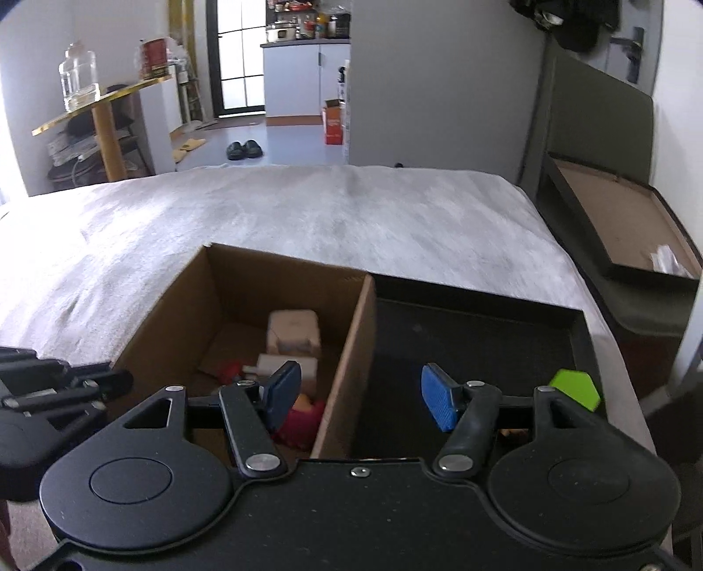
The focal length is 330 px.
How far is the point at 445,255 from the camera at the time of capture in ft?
1.393

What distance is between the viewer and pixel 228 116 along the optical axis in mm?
2682

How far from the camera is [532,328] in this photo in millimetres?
321

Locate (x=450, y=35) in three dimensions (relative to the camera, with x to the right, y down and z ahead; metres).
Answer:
(0.385, -1.091, 1.057)

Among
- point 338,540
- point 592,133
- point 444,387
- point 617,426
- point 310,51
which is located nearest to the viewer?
point 338,540

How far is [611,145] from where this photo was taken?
0.577m

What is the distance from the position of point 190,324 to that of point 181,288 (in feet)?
0.115

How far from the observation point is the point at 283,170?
0.634m

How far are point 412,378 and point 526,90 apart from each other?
1541 mm

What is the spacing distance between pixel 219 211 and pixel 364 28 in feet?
3.772

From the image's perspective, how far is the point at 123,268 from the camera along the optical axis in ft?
1.266

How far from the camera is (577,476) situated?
0.045 metres

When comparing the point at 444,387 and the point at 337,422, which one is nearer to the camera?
the point at 444,387

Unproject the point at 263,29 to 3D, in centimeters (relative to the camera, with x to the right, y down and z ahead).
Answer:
(-86.3, -232.9, 214.6)

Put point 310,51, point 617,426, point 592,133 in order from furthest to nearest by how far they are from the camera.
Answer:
1. point 310,51
2. point 592,133
3. point 617,426

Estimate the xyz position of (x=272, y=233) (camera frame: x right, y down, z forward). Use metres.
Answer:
(-0.129, -0.082, 0.464)

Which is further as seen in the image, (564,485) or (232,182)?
(232,182)

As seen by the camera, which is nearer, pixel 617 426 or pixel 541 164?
pixel 617 426

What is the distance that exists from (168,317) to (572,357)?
386 millimetres

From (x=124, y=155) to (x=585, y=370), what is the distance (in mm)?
1860

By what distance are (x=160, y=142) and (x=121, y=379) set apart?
184.7 cm

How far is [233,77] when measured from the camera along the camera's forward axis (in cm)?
244.8

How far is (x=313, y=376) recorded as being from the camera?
23.2 cm
